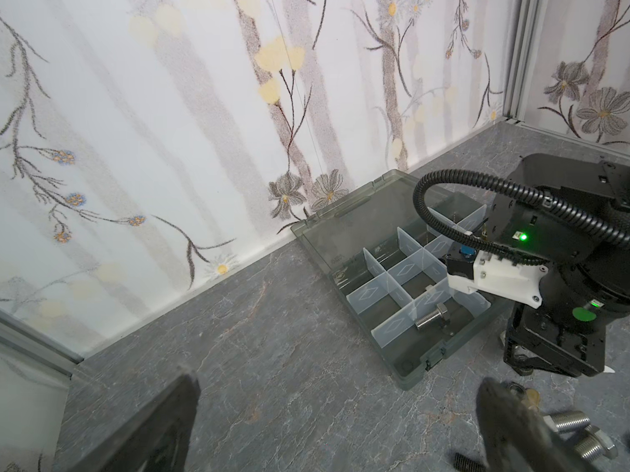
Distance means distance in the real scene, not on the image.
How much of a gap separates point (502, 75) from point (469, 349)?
0.76m

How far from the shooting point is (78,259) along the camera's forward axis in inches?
19.69

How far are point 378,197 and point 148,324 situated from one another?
0.53 metres

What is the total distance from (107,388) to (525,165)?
25.40 inches

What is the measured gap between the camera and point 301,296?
0.50 metres

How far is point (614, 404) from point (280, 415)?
394 mm

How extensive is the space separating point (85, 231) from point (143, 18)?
32.1 centimetres

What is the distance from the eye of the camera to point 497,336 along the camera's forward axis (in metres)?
0.37

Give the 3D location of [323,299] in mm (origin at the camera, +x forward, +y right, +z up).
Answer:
(486, 16, -102)

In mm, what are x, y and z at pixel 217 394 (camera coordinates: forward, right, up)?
(425, -141, -218)

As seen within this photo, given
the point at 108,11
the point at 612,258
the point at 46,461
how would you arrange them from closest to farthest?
the point at 612,258, the point at 108,11, the point at 46,461

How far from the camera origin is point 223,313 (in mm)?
528

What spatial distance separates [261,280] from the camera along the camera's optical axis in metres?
0.56

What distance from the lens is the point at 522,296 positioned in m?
0.25

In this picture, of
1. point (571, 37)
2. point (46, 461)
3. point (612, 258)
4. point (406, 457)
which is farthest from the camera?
point (571, 37)

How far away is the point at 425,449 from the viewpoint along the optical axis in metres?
0.32

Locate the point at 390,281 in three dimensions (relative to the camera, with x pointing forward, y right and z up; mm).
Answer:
(426, 118, -67)

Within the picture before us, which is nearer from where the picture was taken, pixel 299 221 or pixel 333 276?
pixel 333 276

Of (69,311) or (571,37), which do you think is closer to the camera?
(69,311)

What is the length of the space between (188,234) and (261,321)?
21.9cm

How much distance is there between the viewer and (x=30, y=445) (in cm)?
44.8

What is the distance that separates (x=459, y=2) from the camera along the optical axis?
0.59 meters

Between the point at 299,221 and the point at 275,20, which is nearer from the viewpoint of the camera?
the point at 275,20
